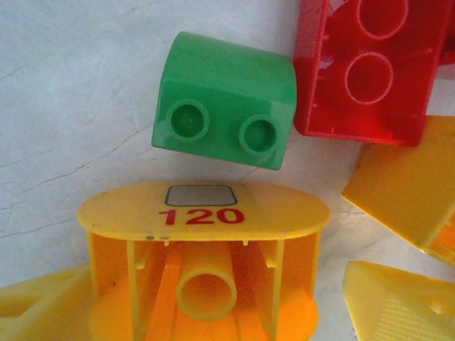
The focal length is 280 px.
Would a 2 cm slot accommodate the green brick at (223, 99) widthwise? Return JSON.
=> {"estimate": false}
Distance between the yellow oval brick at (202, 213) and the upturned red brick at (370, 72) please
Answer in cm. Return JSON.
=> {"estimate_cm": 5.6}
